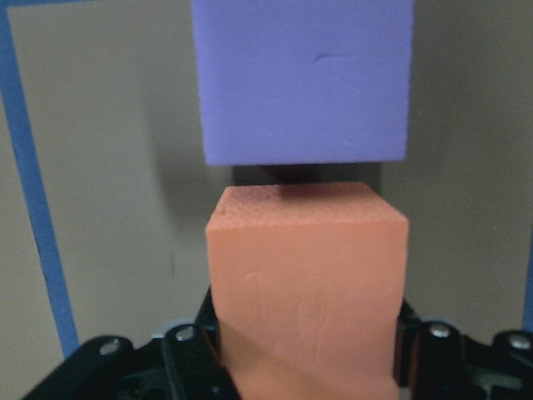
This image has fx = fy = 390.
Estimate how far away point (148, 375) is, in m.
0.10
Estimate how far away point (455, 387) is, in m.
0.10
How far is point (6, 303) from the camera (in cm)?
19.5
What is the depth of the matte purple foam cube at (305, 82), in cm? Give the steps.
Physical size: about 5.8 cm
Edges: (198, 82), (408, 82)
Size in pixels = 408 - 198 = 210 px
Distance from the camera = focal length * physical size / size in pixels = 390 * 5.8 / 210 = 10.8 cm
